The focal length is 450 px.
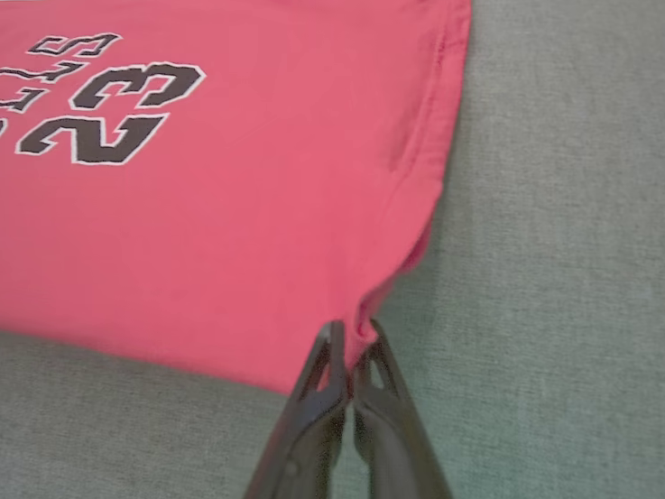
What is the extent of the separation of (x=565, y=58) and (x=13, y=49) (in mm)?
350

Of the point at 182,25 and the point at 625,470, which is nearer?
the point at 625,470

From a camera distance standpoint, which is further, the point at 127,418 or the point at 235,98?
the point at 235,98

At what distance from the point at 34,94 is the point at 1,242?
0.392 ft

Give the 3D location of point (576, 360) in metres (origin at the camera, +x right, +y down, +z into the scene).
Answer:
(0.092, 0.042, 0.161)

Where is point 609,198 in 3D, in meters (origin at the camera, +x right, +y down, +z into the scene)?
(0.120, -0.022, 0.191)

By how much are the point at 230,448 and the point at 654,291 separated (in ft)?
0.584

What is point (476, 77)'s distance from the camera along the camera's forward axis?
23.9cm

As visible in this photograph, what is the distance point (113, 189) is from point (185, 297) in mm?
78

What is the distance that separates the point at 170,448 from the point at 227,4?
0.274 m

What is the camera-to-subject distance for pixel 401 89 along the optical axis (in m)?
0.229

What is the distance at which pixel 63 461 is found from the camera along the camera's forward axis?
0.180 m

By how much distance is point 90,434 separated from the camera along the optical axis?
0.597 ft

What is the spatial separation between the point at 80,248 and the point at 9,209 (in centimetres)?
5.1

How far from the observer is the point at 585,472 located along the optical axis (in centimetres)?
14.5

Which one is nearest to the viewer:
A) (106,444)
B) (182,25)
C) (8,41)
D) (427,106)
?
(106,444)

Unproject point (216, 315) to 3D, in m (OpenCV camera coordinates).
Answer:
(-0.043, 0.025, 0.166)

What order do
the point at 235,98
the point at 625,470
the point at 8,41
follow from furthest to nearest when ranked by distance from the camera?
the point at 8,41
the point at 235,98
the point at 625,470

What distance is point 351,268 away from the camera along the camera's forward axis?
6.48 inches

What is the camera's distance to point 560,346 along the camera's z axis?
165 millimetres

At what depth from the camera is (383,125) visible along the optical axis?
0.214 metres

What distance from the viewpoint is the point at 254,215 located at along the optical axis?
196mm

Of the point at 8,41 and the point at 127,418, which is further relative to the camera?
the point at 8,41
